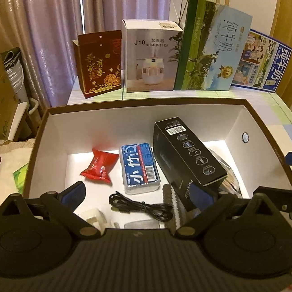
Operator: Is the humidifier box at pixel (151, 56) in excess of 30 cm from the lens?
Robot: yes
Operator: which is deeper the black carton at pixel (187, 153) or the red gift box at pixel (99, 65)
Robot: the red gift box
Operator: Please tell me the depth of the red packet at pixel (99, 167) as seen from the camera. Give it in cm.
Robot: 26.5 cm
